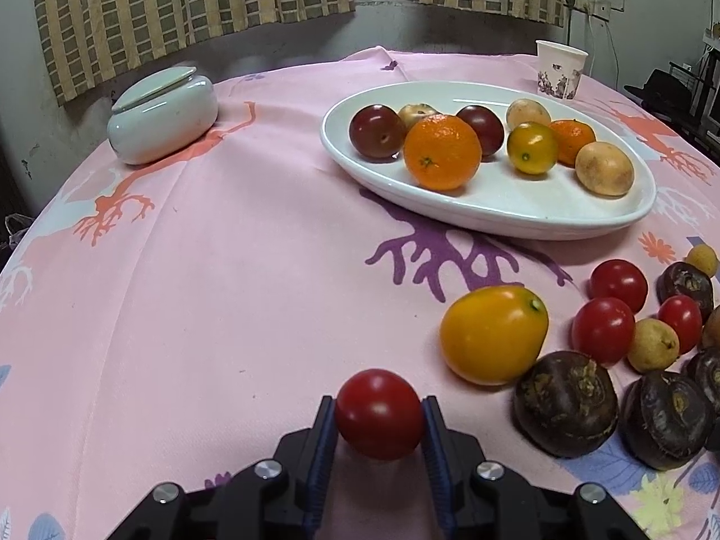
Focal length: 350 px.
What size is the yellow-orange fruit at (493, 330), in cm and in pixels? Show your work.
Physical span ≈ 3.5 cm
Edge pixels: (489, 286), (500, 386)
Apparent span = √((500 − 489)² + (386 − 286)²) = 101 px
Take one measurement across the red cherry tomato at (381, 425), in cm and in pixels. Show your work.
Physical span ≈ 3.1 cm
Edge pixels: (368, 369), (390, 461)
Apparent span = √((390 − 368)² + (461 − 369)²) = 95 px
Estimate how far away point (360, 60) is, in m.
0.457
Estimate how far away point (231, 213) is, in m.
0.203
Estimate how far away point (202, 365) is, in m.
0.138
